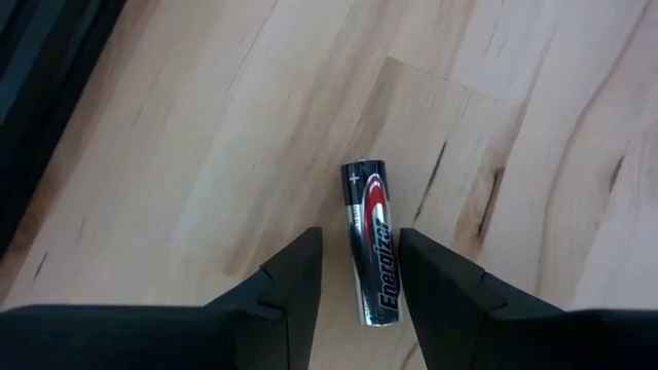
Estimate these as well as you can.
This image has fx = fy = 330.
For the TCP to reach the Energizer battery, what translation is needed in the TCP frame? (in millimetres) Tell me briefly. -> Head 2 millimeters right, 6 millimeters up and 9 millimeters back.
